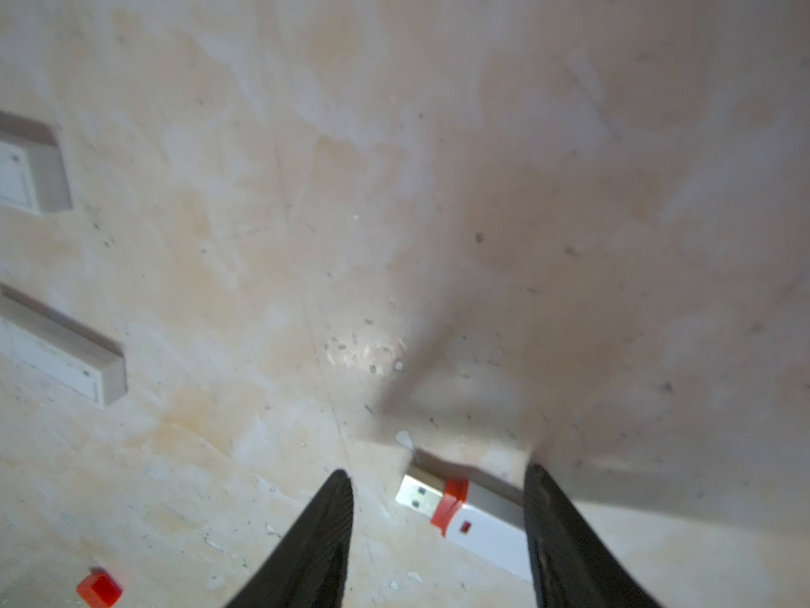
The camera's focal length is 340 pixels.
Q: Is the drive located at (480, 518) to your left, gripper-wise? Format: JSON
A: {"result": false}
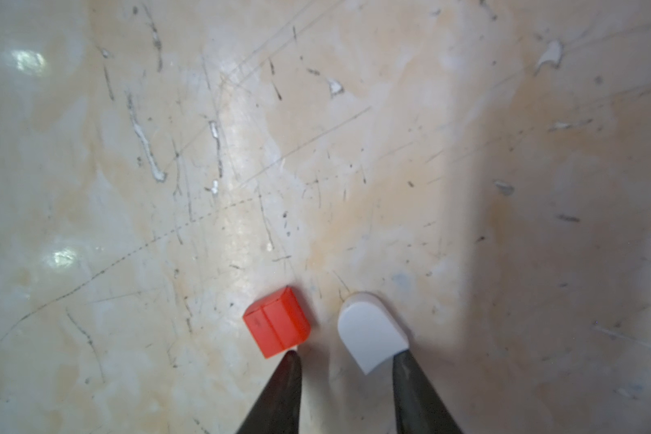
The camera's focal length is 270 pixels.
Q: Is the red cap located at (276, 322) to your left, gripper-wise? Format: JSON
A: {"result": true}
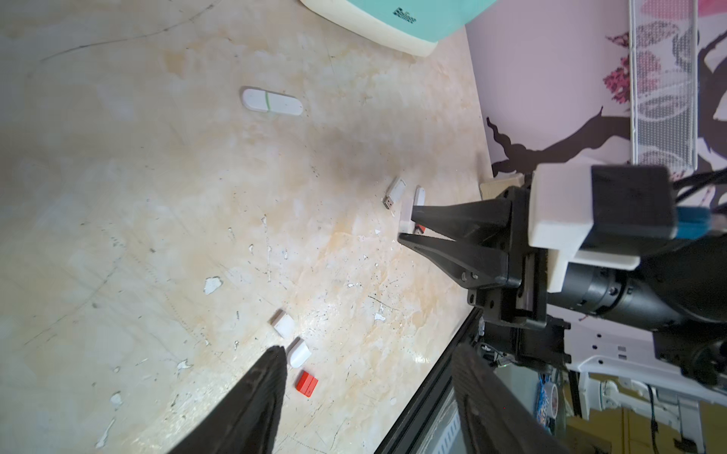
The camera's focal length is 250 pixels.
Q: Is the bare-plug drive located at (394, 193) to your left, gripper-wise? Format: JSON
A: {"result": false}
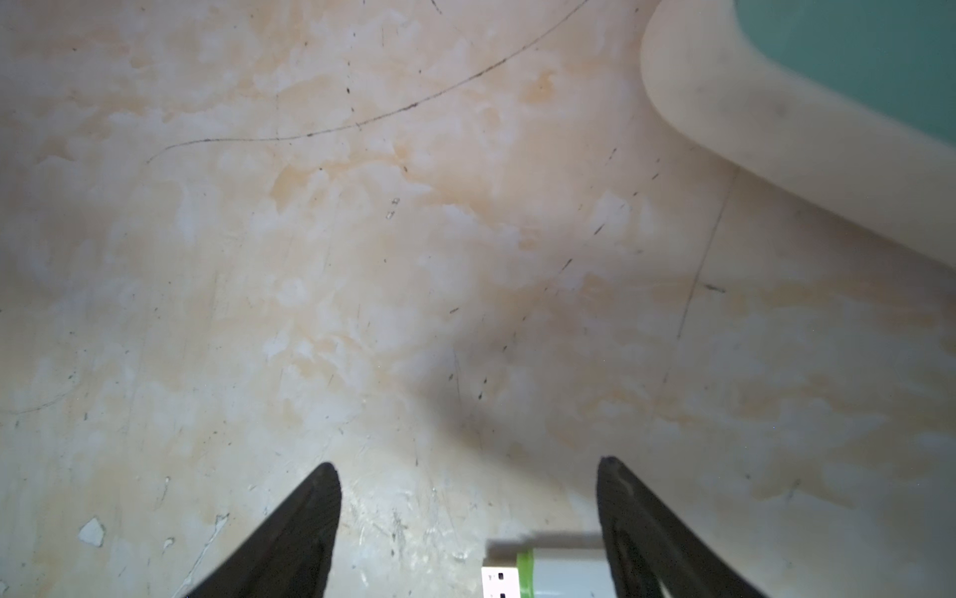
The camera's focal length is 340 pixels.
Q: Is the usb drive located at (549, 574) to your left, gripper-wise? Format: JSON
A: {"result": false}
